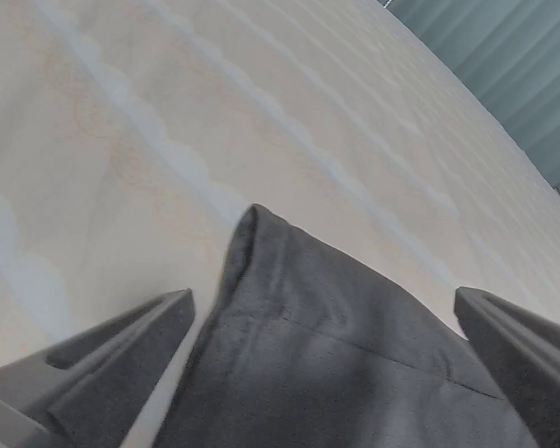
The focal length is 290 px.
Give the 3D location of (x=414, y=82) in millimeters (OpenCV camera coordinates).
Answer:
(218, -226, 400)

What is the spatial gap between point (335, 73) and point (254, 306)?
0.784 ft

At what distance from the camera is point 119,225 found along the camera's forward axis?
105 millimetres

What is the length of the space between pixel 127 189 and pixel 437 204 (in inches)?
9.39

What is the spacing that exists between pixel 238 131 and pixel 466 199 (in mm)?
260

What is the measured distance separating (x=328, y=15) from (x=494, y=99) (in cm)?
111.2

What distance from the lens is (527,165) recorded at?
2.285ft

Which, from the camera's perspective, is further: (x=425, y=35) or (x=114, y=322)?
(x=425, y=35)

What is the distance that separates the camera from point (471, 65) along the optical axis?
941 millimetres

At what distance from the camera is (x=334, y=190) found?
6.96 inches

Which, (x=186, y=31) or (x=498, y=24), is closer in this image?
(x=186, y=31)

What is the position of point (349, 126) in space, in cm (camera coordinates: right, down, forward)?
(5.6, -7.8, 22.1)

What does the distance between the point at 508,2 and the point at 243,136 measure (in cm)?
133.8

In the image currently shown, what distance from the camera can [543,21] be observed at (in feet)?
2.210

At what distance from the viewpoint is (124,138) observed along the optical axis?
119mm

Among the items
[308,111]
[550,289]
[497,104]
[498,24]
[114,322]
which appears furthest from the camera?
[497,104]

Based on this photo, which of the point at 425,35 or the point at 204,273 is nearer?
the point at 204,273

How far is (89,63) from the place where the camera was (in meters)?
0.122

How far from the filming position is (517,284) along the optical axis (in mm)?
249

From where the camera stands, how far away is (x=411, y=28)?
96.6 centimetres

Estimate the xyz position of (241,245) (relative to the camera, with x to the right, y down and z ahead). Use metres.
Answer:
(-0.017, 0.009, 0.128)

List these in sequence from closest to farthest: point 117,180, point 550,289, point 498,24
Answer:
1. point 117,180
2. point 550,289
3. point 498,24

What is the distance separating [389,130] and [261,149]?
0.515ft
